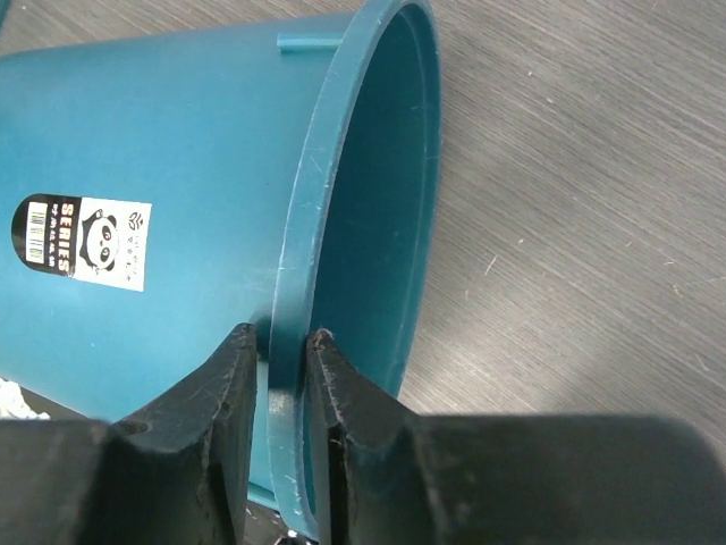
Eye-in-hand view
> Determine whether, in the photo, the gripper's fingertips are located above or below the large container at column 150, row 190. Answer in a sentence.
In the photo, the gripper's fingertips are below the large container at column 150, row 190.
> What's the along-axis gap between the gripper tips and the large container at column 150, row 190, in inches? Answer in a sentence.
Projected onto the approach axis, the distance from the fingertips to the large container at column 150, row 190 comes to 1.6 inches.
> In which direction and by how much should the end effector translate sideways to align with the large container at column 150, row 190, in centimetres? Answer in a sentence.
To be in line with the large container at column 150, row 190, the fingertips should slide 4.2 centimetres left.
